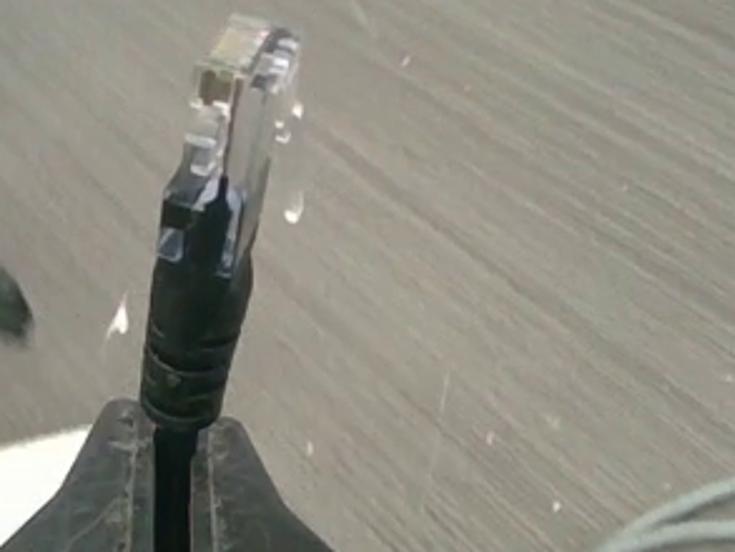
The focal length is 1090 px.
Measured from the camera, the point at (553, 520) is 37.9 centimeters away.
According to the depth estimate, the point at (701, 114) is 48.2 centimeters from the camera.
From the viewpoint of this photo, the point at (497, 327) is 43.1 centimeters away.
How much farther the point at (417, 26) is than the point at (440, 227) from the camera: 8.0 centimeters.
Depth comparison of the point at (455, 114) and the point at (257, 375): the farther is the point at (455, 114).
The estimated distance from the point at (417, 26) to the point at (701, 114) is 14.2 centimeters.
